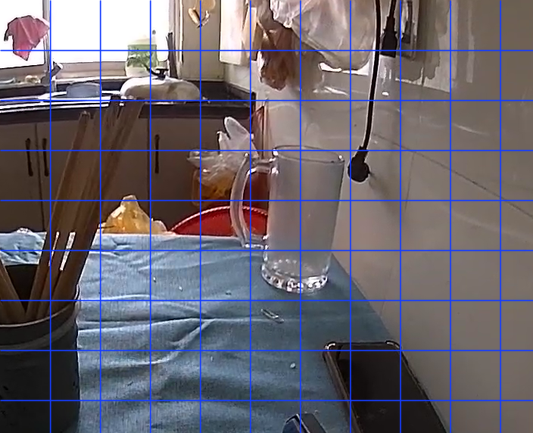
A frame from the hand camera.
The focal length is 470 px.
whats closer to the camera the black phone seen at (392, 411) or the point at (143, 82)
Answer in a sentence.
Looking at the black phone seen at (392, 411) and the point at (143, 82), what sits nearer the lens is the black phone seen at (392, 411).

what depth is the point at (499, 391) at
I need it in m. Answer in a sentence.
Along the camera's viewing axis, the point at (499, 391) is 0.440 m out.

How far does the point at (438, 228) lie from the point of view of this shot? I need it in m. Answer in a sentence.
Measured from the camera, the point at (438, 228) is 0.583 m away.

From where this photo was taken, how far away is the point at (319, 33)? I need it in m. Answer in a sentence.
From the lens, the point at (319, 33) is about 0.717 m away.

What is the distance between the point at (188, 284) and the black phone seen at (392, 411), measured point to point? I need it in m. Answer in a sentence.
The straight-line distance between the point at (188, 284) and the black phone seen at (392, 411) is 0.267 m.

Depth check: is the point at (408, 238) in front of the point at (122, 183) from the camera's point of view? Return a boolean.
true

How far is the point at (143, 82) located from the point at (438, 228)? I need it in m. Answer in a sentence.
Measured in 3D, the distance from the point at (143, 82) to the point at (438, 228) is 1.243 m.

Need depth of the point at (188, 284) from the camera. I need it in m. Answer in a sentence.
From the viewpoint of this photo, the point at (188, 284) is 0.511 m away.

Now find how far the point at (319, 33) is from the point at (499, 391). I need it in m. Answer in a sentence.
The point at (319, 33) lies at a distance from the point at (499, 391) of about 0.567 m.

